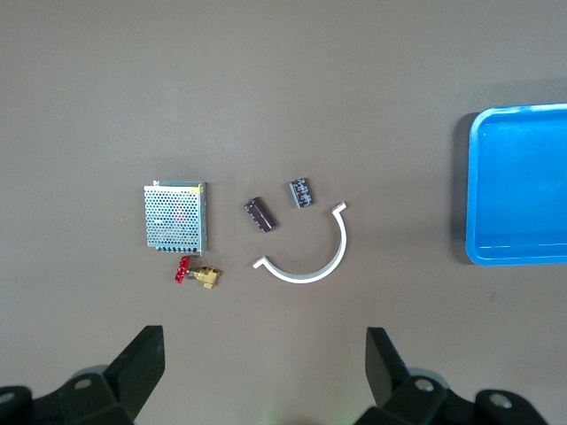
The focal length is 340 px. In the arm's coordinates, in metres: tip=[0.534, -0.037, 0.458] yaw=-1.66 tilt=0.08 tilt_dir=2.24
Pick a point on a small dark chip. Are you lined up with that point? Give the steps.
Small dark chip: pixel (299, 189)
Where the gripper would land: (296, 213)
Gap right in the picture: about 0.008 m
Gap up in the picture: about 0.044 m
Picture right, in the arm's axes = (cos(yaw), sin(yaw)) = (cos(-1.66), sin(-1.66)) = (-0.089, -0.996)
Picture up, in the arm's axes = (-sin(yaw), cos(yaw)) = (0.996, -0.089)
Move = gap right * picture right + gap up * picture up = 0.008 * (-0.089, -0.996) + 0.044 * (0.996, -0.089) = (0.043, -0.012) m
Goal = tip + move = (0.534, -0.037) + (0.043, -0.012) = (0.577, -0.049) m
Length of the move = sqrt(0.043^2 + (-0.012)^2) = 0.045 m
Lined up (within 0.02 m)? 0.045 >= 0.02, so no
